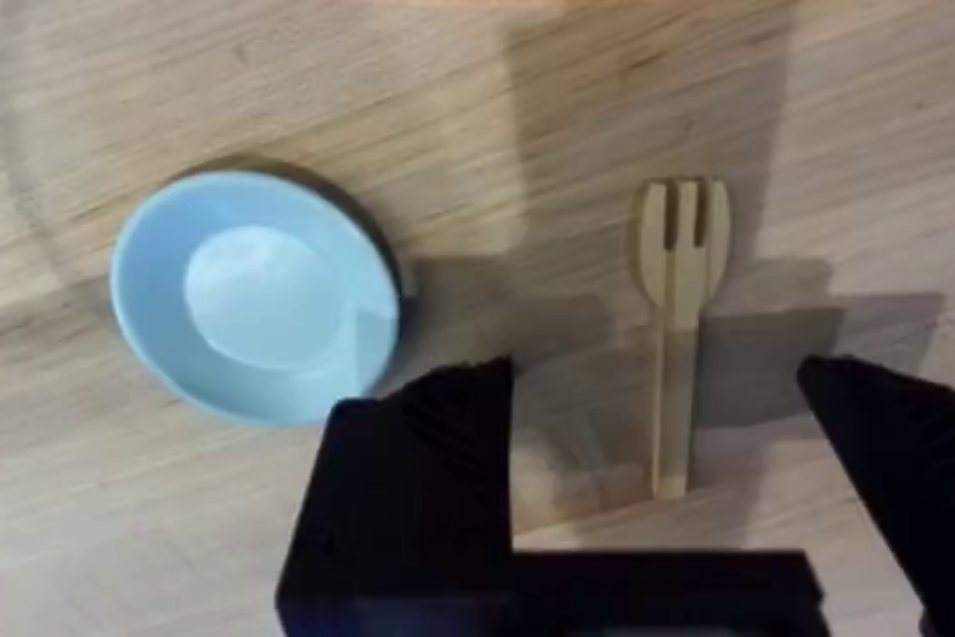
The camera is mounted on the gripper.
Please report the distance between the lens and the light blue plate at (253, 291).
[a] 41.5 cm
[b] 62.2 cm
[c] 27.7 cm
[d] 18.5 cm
d
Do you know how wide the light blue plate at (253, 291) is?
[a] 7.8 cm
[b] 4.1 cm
a
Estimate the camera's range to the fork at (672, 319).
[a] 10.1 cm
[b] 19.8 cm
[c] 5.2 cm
b
